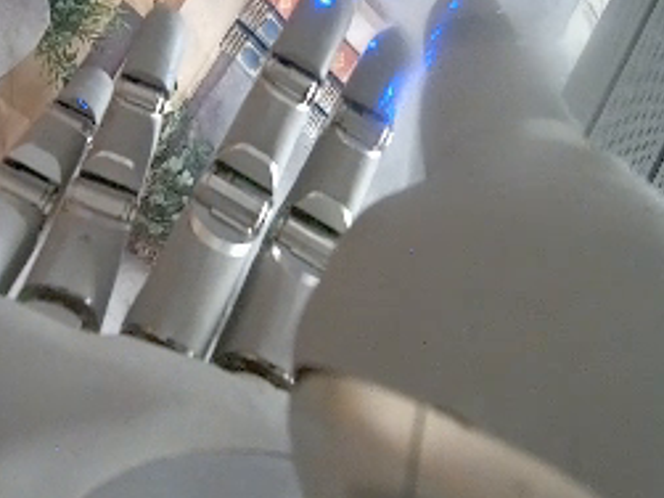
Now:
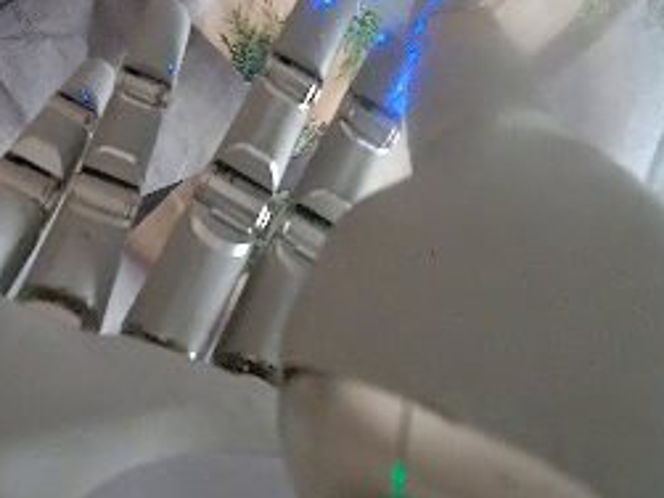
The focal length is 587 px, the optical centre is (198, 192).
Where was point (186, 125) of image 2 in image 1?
out of view
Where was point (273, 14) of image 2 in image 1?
out of view
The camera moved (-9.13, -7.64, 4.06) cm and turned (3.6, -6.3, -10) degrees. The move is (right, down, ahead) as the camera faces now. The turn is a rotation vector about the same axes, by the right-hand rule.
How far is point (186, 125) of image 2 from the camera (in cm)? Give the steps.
Same point in image 1: out of view, so can't triangulate
Estimated depth ≈ 49.6 cm
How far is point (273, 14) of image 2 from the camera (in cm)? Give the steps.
Same point in image 1: out of view, so can't triangulate
Estimated depth ≈ 48.4 cm
